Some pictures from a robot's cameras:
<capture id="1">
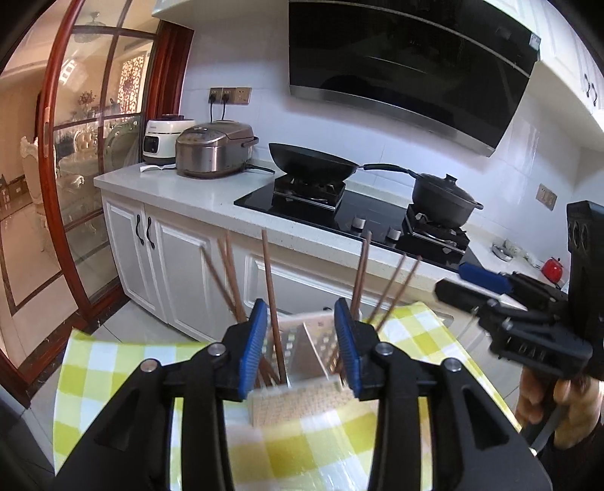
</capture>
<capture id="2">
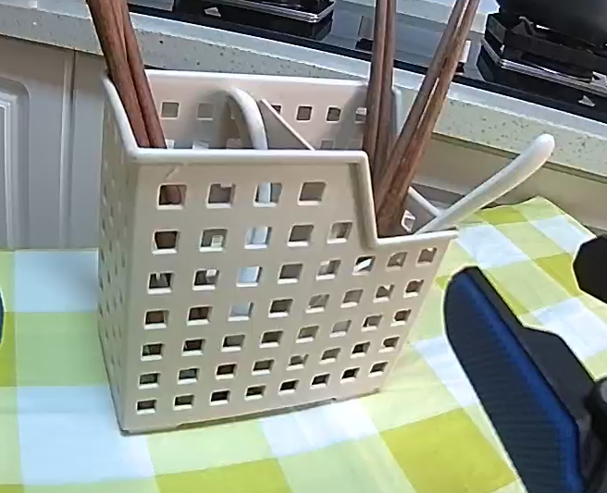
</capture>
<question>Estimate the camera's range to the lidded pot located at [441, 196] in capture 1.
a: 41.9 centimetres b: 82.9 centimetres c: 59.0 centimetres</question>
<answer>c</answer>
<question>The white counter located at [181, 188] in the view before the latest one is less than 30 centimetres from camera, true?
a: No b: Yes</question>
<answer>a</answer>
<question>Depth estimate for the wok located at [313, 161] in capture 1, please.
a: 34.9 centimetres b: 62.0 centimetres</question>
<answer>b</answer>
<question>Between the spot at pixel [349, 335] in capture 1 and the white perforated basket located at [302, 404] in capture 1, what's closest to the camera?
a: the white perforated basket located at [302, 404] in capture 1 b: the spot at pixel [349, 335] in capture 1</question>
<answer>b</answer>
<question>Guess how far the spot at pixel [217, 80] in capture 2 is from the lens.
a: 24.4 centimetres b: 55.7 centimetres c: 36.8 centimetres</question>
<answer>a</answer>
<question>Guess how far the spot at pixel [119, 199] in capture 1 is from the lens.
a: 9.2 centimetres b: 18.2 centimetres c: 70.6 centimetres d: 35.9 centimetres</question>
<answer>c</answer>
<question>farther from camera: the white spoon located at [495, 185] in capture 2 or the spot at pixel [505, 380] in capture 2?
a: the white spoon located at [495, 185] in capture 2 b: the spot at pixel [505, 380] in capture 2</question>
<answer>a</answer>
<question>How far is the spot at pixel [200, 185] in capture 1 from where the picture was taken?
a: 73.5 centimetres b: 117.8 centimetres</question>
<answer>a</answer>
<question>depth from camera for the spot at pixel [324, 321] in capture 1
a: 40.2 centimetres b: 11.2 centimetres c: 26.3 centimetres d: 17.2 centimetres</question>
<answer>c</answer>
